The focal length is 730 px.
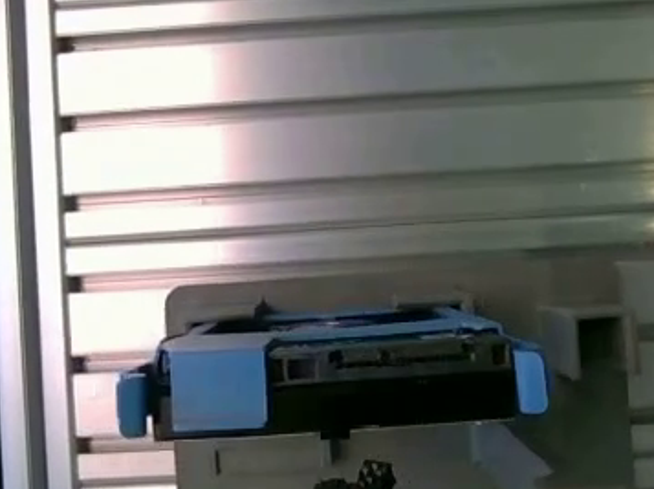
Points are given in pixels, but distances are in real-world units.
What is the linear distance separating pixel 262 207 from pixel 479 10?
14.4 cm

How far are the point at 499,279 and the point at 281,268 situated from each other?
105 mm

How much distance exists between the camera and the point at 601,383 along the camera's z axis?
13.80 inches

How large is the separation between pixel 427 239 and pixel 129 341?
15.4 cm

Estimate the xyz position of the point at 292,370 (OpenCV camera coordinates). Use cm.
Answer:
(-1.0, 3.5, 20.1)

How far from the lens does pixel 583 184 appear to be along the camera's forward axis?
0.356 metres

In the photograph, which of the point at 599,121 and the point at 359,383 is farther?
the point at 599,121

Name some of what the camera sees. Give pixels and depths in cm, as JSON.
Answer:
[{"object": "disk", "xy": [343, 374], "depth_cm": 20.1}, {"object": "table", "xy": [453, 55], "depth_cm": 35.5}]

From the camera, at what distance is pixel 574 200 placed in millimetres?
356

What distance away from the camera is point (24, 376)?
35.4 cm

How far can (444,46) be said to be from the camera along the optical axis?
35.5 centimetres

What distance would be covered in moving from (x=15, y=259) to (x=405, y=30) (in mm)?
223

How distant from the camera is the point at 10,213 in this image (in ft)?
1.162

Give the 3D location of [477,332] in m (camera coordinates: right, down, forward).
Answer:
(0.044, 0.026, 0.217)

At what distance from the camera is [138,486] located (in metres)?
0.355

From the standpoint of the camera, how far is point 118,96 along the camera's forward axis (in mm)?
356
